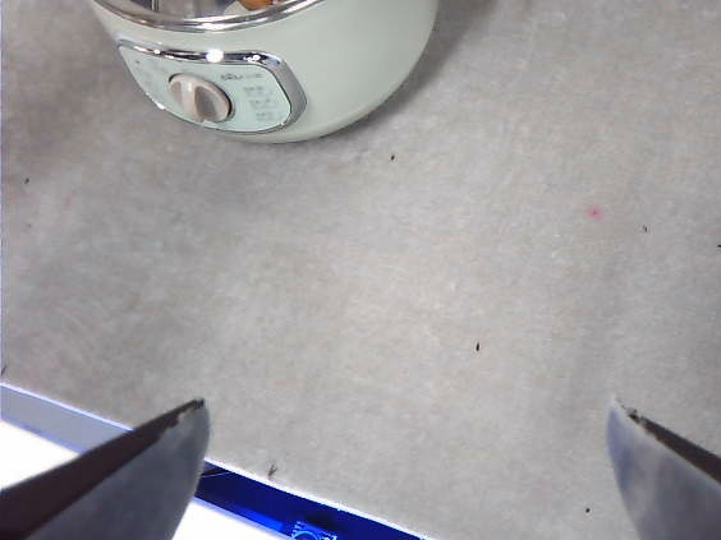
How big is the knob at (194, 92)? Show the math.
Real span ≈ 3.9 cm
Edges: (177, 75), (222, 120)
Span in pixels = √((222 - 177)² + (120 - 75)²) = 64 px
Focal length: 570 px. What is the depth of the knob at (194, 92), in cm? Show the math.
Distance = focal length · real span / span in pixels = 570 · 3.9 / 64 = 34.7 cm
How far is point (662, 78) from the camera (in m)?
0.452
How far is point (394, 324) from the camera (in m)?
0.414
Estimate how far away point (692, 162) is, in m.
0.430
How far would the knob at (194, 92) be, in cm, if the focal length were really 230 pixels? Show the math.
Distance = focal length · real span / span in pixels = 230 · 3.9 / 64 = 14.0 cm
